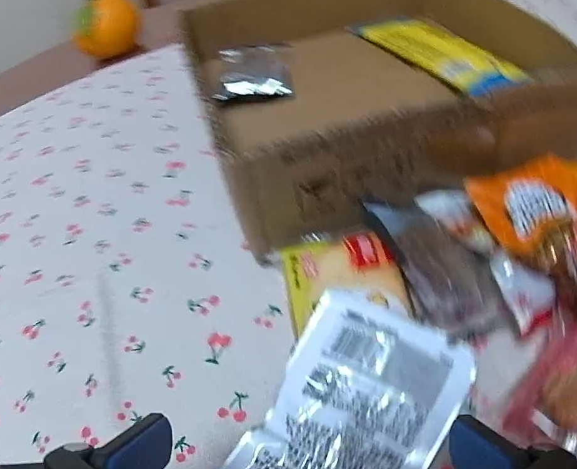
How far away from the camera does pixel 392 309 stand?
0.203m

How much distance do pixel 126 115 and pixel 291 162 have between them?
24.6 cm

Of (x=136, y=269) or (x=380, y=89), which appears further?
(x=380, y=89)

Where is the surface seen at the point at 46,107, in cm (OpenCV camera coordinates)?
(-25.8, -14.5, 44.1)

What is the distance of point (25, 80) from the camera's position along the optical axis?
0.515 meters

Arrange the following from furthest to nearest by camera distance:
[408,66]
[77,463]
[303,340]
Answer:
[408,66] → [303,340] → [77,463]

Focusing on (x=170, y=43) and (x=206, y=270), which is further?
(x=170, y=43)

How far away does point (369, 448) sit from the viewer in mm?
172

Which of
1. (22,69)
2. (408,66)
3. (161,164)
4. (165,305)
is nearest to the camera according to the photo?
(165,305)

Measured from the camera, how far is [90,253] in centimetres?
28.6

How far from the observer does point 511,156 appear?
25.7 centimetres

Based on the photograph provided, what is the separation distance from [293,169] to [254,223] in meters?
0.036

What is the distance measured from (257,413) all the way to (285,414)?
24mm

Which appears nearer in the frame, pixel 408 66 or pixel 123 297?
pixel 123 297

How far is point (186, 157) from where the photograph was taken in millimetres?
337

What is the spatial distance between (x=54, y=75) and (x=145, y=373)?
0.442 m

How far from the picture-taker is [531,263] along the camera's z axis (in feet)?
0.691

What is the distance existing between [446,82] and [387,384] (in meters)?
0.255

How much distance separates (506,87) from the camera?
21.7 centimetres

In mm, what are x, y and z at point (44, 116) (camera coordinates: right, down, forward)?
(-252, -131, 427)

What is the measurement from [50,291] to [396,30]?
34.9 cm

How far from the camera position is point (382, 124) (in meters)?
0.212

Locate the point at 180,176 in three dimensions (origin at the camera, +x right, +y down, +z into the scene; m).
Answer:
(-0.076, -0.043, 0.324)
